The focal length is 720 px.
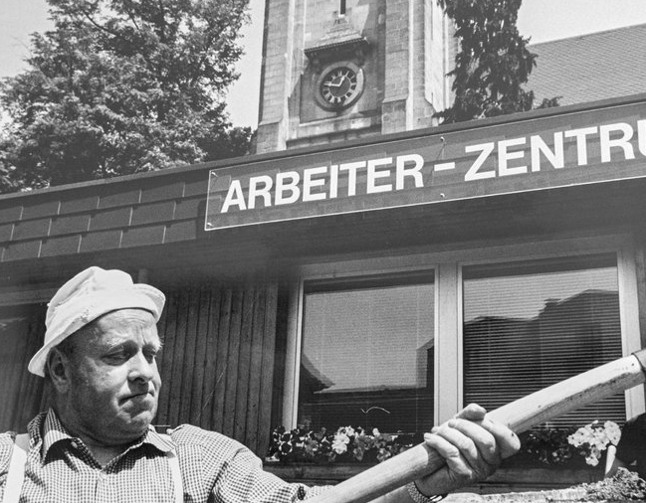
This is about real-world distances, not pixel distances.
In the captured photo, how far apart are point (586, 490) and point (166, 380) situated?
4570 mm

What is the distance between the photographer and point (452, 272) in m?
5.59

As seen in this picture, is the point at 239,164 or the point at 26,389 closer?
the point at 239,164

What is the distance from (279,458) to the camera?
5.40 m

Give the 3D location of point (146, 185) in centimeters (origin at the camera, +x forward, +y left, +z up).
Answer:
(618, 146, 54)

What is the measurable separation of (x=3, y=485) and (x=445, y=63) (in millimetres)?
29865

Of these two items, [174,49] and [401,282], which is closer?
[401,282]

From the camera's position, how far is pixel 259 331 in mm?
6056

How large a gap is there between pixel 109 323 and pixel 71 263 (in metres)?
4.71

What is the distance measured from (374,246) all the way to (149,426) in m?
3.85

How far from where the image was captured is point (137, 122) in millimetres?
25968

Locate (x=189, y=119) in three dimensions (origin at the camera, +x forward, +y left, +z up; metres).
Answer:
(26.89, 4.77, 4.71)

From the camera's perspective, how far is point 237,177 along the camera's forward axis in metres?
5.75

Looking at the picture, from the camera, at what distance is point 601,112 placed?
4.71m

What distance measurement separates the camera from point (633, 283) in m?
5.00

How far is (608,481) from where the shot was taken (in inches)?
92.8

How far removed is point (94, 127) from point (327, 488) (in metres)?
25.3

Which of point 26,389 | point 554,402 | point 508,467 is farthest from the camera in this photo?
point 26,389

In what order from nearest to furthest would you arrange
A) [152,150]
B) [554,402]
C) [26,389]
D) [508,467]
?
[554,402] → [508,467] → [26,389] → [152,150]

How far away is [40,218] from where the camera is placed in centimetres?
648

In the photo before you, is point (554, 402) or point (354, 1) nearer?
point (554, 402)

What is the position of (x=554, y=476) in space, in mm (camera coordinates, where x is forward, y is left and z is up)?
(4552, -1514, -1471)

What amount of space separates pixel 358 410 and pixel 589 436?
1.79 m
